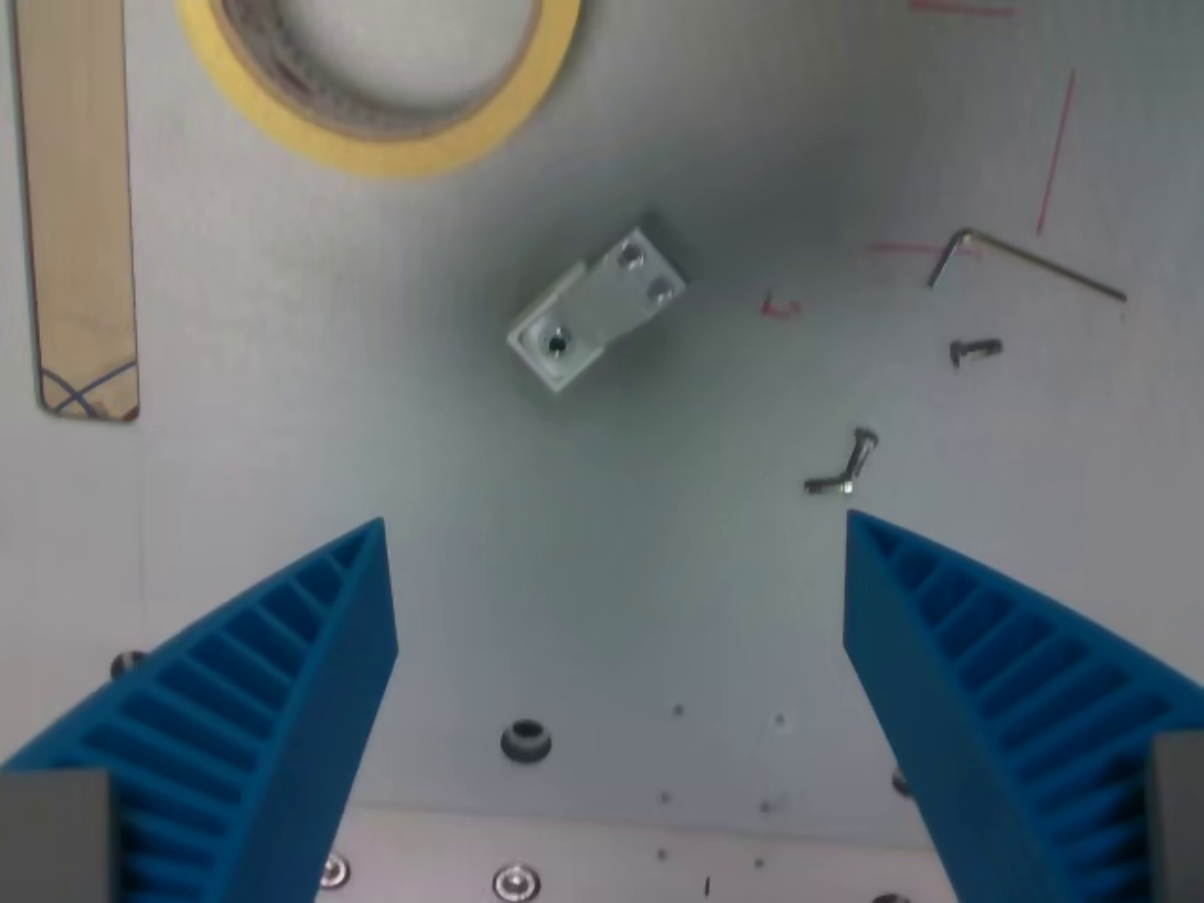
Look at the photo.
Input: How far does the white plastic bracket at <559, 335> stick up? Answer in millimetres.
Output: 30 mm
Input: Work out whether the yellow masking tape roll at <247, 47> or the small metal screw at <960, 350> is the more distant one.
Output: the small metal screw
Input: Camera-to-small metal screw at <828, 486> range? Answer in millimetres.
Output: 372 mm
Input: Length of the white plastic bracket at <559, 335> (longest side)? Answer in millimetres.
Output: 52 mm
